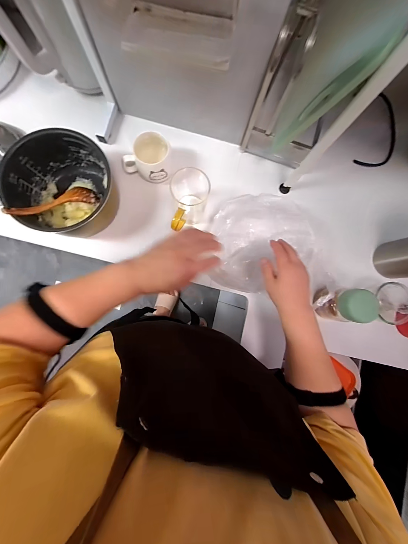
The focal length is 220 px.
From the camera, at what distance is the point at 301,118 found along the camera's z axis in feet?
1.28

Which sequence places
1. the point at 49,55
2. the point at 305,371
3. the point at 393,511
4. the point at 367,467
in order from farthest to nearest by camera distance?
the point at 49,55 > the point at 305,371 > the point at 367,467 > the point at 393,511

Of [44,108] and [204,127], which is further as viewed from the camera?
[44,108]

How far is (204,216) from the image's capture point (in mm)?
545

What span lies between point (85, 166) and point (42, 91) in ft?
0.90

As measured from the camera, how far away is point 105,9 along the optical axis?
1.095 ft

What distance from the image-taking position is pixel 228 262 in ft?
1.66

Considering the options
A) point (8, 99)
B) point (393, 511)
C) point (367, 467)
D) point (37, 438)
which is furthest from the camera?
point (8, 99)

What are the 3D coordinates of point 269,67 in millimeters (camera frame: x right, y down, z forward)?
(105, -327, 346)

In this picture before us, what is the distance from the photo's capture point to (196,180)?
1.699 feet

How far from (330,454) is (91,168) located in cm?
68.4

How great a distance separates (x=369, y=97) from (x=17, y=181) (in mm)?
625

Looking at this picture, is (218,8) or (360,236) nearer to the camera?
(218,8)

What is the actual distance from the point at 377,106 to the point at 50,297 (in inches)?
39.50

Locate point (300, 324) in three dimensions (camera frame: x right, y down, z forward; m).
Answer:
(0.163, 0.089, 0.366)

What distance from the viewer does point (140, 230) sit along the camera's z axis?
0.54 meters

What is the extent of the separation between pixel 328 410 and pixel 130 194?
58.6cm

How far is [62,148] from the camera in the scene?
0.49 metres

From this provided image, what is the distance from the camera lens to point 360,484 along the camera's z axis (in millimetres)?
240

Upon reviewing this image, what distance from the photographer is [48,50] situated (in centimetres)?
45.0

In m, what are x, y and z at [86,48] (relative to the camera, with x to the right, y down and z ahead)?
(-0.220, -0.419, 0.405)

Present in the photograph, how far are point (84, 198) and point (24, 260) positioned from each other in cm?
109.4

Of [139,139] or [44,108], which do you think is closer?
[139,139]
